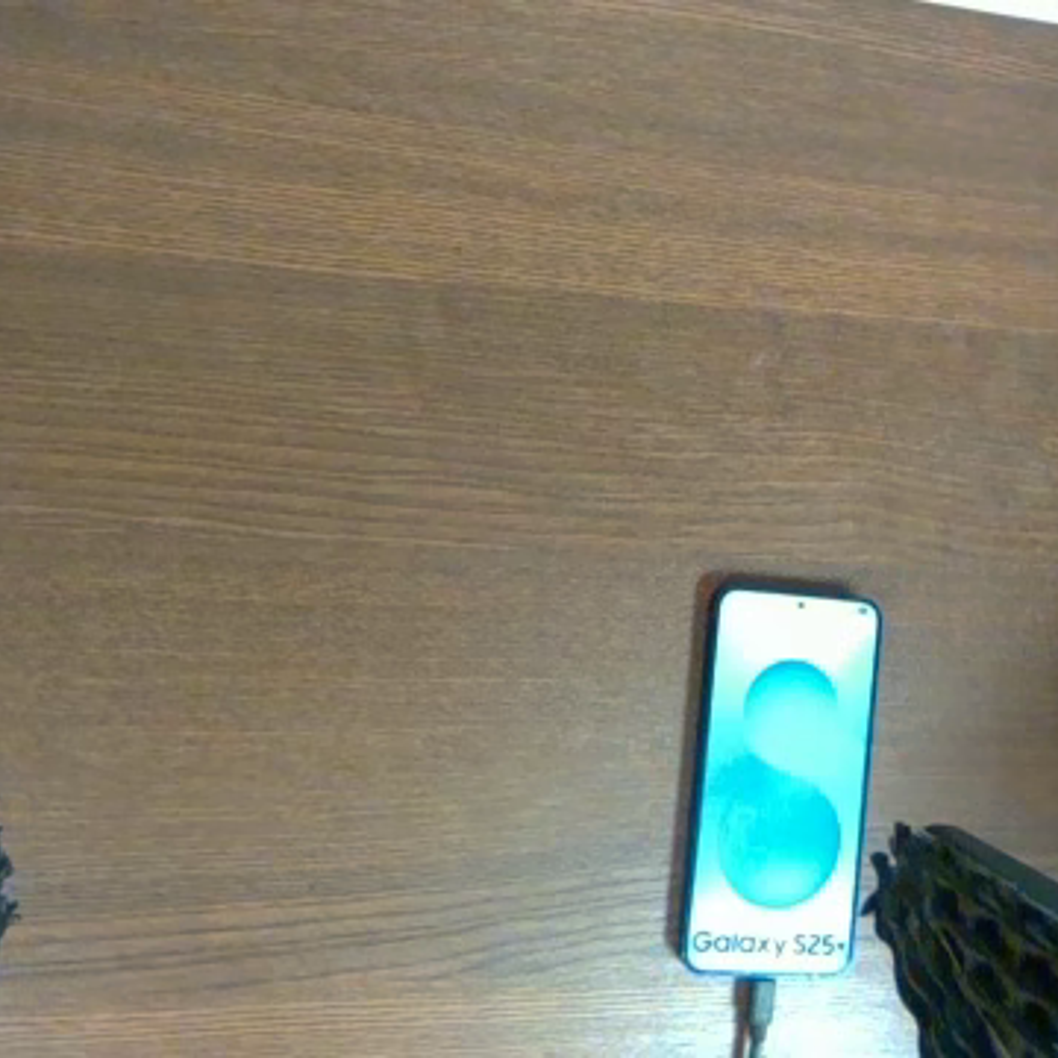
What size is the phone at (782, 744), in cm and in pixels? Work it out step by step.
Real size ≈ 15.8 cm
Edges: (763, 975), (796, 594)
Apparent size = √((796 - 763)² + (975 - 594)²) = 382 px
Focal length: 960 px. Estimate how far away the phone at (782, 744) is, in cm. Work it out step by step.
Depth = focal length · real size / apparent size = 960 · 15.8 / 382 = 39.7 cm
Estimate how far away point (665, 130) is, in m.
0.402
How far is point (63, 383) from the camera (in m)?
0.352
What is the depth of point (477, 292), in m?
0.384
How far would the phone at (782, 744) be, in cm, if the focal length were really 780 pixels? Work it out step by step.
Depth = focal length · real size / apparent size = 780 · 15.8 / 382 = 32.3 cm
